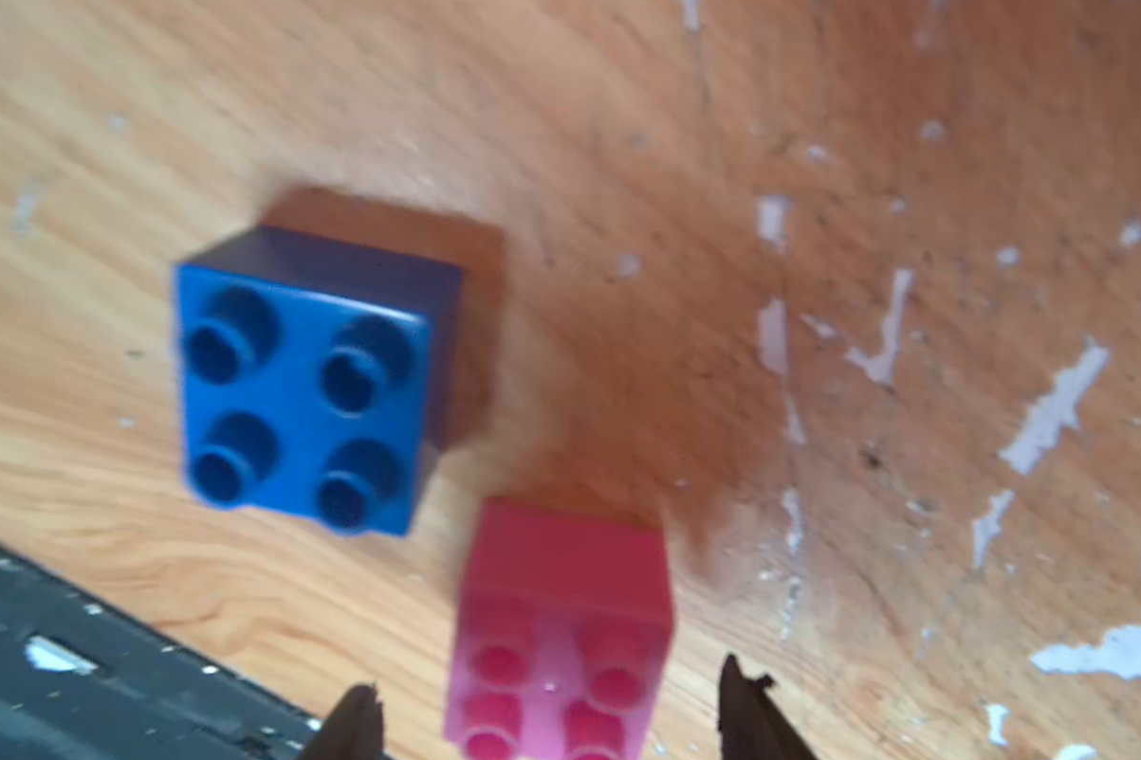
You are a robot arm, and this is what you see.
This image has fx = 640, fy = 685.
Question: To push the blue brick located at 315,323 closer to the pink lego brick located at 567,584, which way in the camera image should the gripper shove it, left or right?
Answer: right

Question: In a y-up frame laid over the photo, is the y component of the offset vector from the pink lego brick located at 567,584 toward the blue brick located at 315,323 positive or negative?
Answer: positive

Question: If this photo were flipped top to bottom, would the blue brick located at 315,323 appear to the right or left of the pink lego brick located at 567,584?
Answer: left

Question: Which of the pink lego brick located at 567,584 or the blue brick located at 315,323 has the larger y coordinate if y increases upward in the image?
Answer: the blue brick

